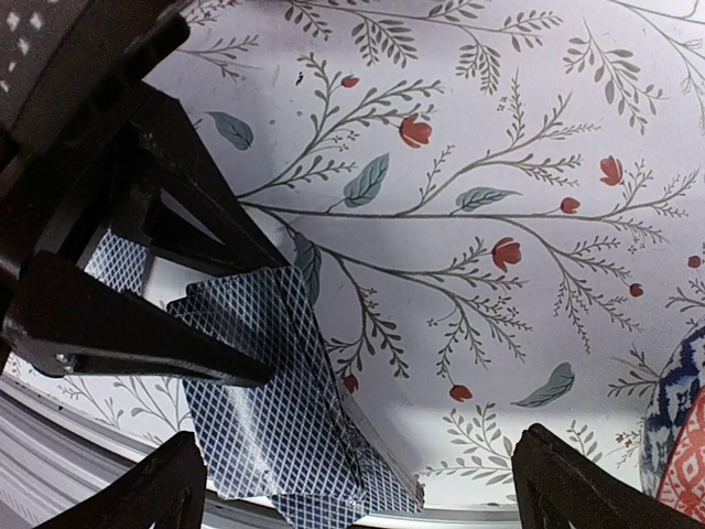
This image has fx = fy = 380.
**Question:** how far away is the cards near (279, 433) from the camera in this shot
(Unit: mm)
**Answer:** It's about 120 millimetres away.

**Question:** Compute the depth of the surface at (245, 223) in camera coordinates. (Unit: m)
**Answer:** It's 0.12 metres away.

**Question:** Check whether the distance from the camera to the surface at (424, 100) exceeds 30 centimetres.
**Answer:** No.

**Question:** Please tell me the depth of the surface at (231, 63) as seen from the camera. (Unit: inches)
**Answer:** I'd estimate 5 inches.

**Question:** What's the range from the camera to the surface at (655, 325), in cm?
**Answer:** Close to 12 centimetres.

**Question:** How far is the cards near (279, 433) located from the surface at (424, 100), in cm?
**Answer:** It comes to 13 centimetres.

